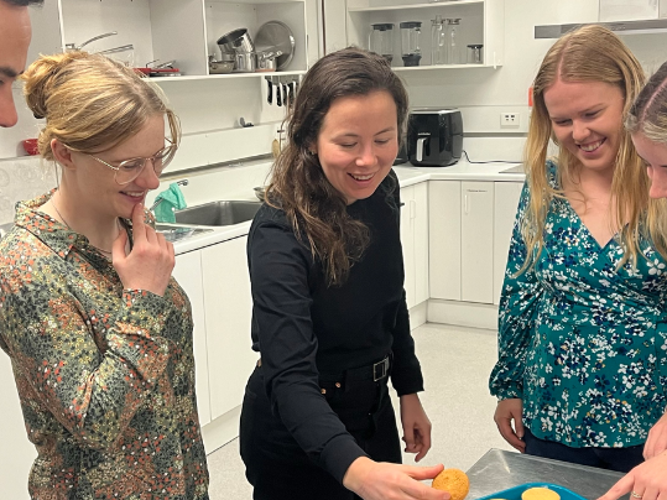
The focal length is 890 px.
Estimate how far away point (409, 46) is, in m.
5.531
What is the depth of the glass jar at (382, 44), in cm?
564.6
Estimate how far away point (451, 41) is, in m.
5.422
